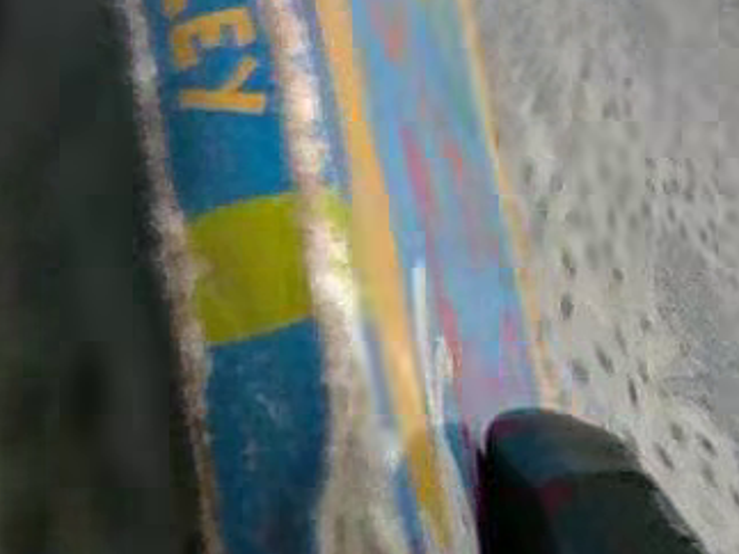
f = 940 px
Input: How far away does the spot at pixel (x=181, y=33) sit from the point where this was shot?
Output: Around 6.7 centimetres.
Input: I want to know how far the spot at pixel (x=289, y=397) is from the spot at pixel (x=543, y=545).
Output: Around 2.4 centimetres.
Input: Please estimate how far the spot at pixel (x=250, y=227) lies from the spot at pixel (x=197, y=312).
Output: Around 0.7 centimetres.
